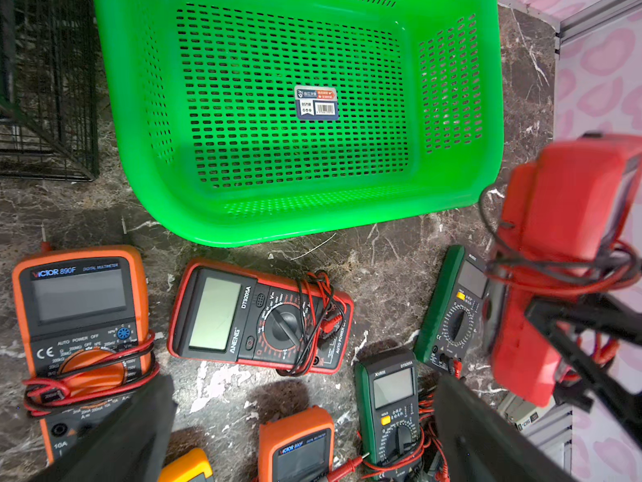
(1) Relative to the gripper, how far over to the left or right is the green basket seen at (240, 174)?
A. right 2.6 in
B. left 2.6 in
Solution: B.
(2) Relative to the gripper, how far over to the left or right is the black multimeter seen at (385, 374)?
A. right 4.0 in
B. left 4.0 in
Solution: A.
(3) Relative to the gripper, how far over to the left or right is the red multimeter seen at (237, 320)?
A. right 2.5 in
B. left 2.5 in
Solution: B.
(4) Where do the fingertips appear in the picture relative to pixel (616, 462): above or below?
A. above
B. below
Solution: A.
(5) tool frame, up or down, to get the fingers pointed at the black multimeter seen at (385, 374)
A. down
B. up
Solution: A.
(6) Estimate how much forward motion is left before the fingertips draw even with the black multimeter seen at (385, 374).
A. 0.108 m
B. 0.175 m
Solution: B.
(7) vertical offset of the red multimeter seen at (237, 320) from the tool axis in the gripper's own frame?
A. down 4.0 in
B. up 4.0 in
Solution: A.
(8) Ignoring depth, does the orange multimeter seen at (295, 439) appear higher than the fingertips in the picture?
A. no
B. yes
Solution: A.
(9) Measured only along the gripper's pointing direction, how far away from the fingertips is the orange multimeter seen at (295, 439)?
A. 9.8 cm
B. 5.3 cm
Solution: A.
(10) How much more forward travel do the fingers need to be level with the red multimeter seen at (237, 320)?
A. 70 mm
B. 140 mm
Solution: B.
